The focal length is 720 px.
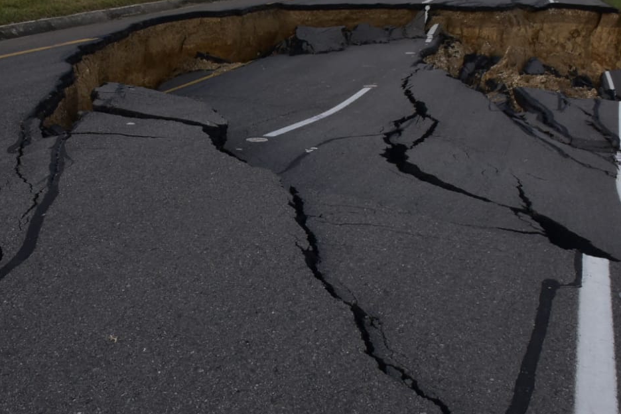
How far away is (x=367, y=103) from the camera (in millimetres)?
9260

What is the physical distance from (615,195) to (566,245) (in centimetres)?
210

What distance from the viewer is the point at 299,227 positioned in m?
4.74

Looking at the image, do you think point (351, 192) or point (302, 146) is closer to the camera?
point (351, 192)

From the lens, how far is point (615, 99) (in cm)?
1491

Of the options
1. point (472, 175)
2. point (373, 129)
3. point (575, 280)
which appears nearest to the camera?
point (575, 280)

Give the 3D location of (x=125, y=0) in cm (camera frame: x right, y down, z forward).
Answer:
(-386, -431, 1461)

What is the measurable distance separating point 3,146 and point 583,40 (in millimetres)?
15289

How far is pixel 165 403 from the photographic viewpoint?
9.37ft

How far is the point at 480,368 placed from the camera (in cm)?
330

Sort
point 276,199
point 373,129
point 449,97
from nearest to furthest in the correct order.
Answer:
point 276,199 → point 373,129 → point 449,97

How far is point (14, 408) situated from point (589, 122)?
8.93 meters

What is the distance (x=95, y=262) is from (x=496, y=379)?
2.17m

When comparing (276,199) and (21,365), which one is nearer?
(21,365)

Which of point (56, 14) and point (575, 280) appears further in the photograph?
point (56, 14)

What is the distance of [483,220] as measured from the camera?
5.35m

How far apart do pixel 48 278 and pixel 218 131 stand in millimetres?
3387

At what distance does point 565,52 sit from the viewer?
17102 millimetres

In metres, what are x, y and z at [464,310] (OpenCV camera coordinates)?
(0.79, 0.53, 3.82)

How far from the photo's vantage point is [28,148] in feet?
18.9

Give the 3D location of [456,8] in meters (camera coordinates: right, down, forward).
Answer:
(3.20, -4.40, 16.15)

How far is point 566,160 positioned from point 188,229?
4892mm

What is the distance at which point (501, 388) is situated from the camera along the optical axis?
317 centimetres
